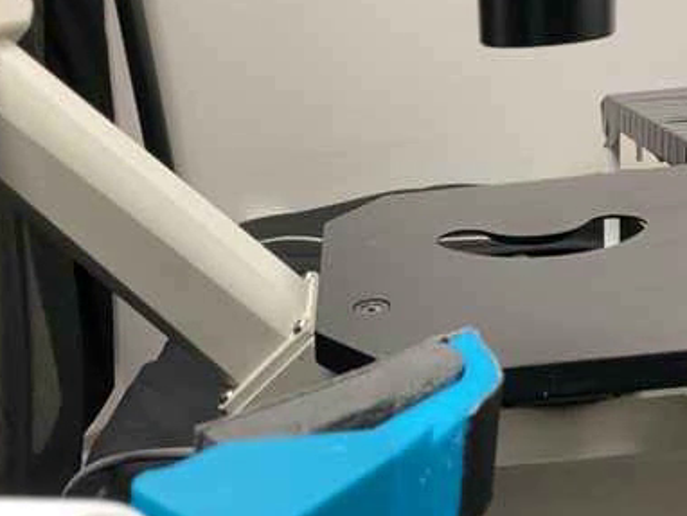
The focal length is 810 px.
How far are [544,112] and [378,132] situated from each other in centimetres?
23.2

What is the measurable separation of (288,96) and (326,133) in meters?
0.074

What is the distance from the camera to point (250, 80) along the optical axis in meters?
1.127

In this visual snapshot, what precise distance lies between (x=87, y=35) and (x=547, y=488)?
1.018 metres

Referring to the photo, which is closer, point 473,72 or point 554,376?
point 554,376

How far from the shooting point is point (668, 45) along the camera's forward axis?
108.2 cm

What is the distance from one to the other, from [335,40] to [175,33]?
0.721 ft

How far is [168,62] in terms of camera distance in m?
1.128

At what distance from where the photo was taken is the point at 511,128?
112.8 cm

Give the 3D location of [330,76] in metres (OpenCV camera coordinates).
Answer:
(-0.019, -0.252, 1.118)

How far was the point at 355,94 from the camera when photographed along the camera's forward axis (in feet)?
3.687

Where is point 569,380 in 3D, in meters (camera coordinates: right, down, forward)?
(0.057, 0.031, 0.205)

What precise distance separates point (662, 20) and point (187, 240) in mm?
959

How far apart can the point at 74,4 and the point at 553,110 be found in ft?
2.183

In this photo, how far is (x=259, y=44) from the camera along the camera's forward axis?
111.0cm

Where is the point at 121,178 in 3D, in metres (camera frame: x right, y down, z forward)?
(-0.083, -0.030, 0.305)

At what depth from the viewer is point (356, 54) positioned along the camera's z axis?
110.6 centimetres

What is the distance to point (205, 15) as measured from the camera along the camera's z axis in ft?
3.620

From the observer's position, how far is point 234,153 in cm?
116.3
